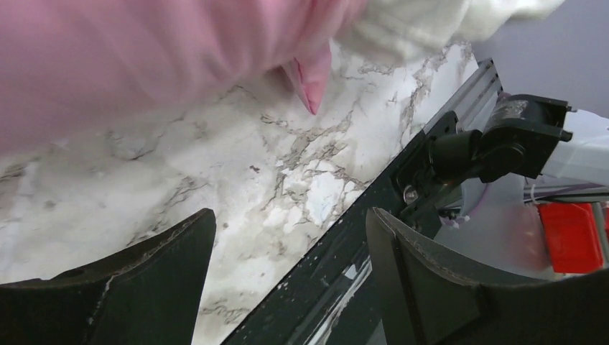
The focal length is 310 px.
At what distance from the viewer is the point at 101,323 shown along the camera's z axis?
6.4 centimetres

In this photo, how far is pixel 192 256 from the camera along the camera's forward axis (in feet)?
0.380

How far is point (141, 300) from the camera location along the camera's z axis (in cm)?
8.0

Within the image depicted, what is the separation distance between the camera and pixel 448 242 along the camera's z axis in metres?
0.446

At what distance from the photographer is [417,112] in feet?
1.430

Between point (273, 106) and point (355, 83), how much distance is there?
0.123 m

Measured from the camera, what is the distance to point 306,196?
29.8 centimetres

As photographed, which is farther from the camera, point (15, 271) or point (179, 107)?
point (179, 107)

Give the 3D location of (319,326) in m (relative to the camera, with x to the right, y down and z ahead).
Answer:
(0.012, 0.142, 0.292)

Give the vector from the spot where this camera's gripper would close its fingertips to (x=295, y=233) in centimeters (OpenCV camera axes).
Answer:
(-0.4, 3.4, 13.7)

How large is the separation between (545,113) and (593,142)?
0.174 ft

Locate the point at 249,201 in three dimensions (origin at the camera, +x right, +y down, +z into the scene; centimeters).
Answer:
(-4.9, 2.1, 26.0)

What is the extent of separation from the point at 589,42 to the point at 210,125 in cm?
61.9

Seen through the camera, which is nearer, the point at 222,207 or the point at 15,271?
the point at 15,271

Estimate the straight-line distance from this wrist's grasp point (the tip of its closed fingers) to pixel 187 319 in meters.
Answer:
0.062

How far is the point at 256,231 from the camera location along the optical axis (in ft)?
0.858

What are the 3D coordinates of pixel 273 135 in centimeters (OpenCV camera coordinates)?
(-3.1, -3.7, 28.2)

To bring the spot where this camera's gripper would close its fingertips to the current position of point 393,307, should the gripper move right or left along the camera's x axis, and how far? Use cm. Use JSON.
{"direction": "right", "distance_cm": 3.7}

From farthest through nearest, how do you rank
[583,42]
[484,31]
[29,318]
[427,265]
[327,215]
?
[583,42]
[327,215]
[484,31]
[427,265]
[29,318]

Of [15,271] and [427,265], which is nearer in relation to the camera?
[427,265]

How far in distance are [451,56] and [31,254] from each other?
58.1 centimetres

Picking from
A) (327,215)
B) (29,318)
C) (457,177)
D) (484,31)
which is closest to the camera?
(29,318)

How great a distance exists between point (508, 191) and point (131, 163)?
0.650 metres

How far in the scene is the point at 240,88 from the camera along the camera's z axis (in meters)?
0.266

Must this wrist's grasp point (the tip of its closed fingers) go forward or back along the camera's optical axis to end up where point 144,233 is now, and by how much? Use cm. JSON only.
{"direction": "forward", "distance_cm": 6.0}

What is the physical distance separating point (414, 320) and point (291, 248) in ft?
0.660

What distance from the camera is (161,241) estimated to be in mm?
101
